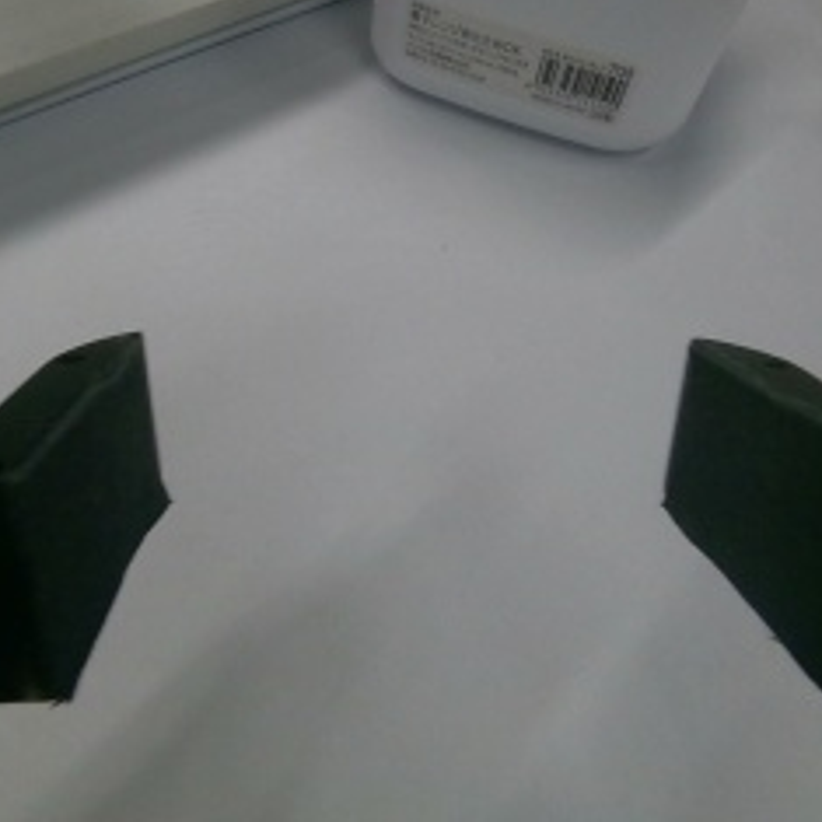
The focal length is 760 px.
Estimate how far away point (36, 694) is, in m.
0.078
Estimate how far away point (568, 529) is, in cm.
15.9
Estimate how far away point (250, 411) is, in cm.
16.9
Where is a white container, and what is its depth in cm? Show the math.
Position in the image: (582, 61)
Opposite edges: (386, 66), (711, 66)
Apparent size = 711 − 386 = 325 px
Actual size ≈ 9.7 cm
Distance from the camera = focal length × actual size / apparent size = 760 × 9.7 / 325 = 22.7 cm
